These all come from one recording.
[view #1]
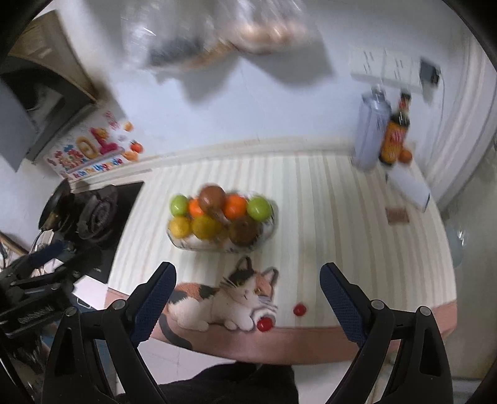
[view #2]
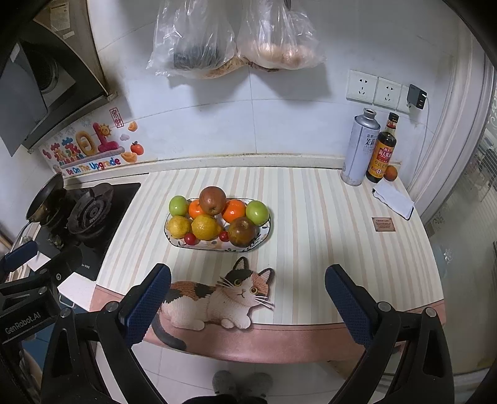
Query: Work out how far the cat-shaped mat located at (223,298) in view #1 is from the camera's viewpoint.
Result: 38.5 cm
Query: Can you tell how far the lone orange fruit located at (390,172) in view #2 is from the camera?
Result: 51.9 cm
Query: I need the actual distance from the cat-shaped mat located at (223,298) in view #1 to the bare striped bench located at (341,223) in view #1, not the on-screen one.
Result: 32.0 cm
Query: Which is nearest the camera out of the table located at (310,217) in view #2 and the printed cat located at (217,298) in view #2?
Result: the printed cat
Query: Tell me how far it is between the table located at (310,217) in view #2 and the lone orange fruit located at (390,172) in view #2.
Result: 36.0 cm
